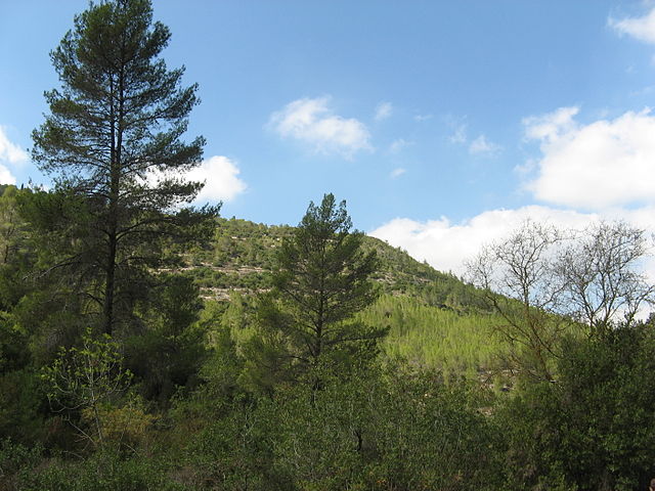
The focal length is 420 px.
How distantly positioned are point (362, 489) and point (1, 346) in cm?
935

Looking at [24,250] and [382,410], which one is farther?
[24,250]

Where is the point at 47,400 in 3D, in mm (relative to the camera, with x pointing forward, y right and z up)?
(11078, -7374, -4085)

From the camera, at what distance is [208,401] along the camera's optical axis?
469 inches

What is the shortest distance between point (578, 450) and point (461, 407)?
2.33 m

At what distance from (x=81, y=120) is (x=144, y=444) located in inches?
391

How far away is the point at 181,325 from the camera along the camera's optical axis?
15656 mm

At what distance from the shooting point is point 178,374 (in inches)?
606

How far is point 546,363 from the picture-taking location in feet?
52.6

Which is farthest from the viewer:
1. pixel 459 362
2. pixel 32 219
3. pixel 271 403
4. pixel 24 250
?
pixel 459 362

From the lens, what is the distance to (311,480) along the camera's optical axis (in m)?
6.60

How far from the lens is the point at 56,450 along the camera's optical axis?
31.3ft

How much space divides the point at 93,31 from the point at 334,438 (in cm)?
1381

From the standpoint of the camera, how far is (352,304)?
60.4ft

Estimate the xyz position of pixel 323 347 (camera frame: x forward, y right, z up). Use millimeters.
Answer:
(18109, -154, -4386)

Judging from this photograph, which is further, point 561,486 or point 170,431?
point 170,431

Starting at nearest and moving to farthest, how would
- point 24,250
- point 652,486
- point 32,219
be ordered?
1. point 652,486
2. point 32,219
3. point 24,250

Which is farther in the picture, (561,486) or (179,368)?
(179,368)

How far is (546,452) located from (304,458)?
453cm

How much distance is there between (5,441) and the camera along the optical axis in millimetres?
8039

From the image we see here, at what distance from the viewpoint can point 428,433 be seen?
7.49 metres

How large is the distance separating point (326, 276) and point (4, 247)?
81.2 ft

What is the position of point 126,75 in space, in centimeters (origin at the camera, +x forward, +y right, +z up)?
(1412, -676, 572)
